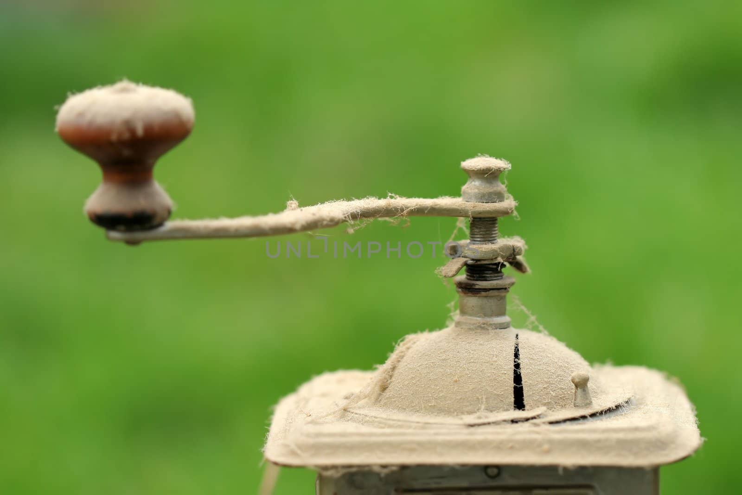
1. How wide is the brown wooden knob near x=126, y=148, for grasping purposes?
3.9 centimeters
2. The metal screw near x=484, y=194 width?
1.3 centimeters
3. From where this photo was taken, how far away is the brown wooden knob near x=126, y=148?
44.5 centimeters
